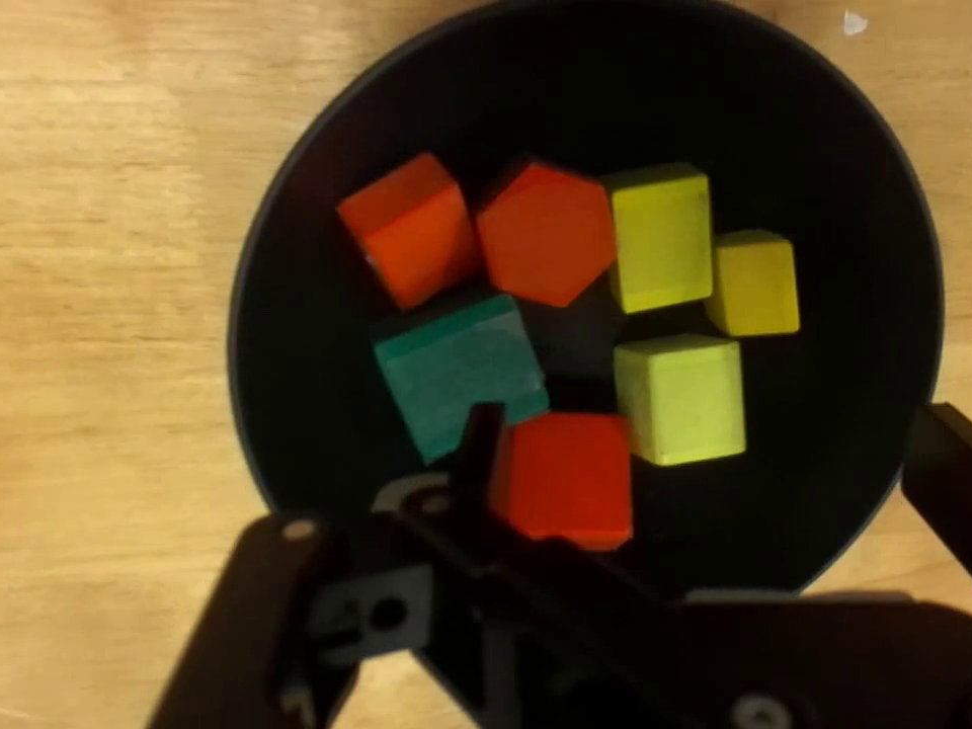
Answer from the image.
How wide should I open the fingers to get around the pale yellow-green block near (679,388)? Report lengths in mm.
38 millimetres
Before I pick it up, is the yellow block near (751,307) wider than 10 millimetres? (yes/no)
yes
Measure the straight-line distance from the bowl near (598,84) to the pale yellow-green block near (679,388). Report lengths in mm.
86 millimetres
